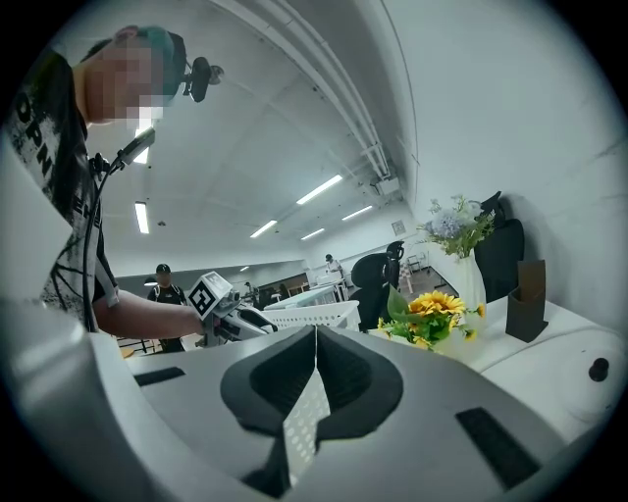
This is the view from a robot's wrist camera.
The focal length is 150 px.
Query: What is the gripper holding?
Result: A white piece with holes in it.
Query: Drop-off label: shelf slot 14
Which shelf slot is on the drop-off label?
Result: The label says shelf slot 14.
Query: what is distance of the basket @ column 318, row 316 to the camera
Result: About 0.33 meters
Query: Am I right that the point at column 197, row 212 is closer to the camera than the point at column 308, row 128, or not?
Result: No
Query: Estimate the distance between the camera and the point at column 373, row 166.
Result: About 2.65 meters
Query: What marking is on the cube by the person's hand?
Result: It has a black and white square marker pattern, like a printed tag.
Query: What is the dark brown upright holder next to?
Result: It is next to the flowers on the white table.
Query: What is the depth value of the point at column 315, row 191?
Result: About 3.18 meters
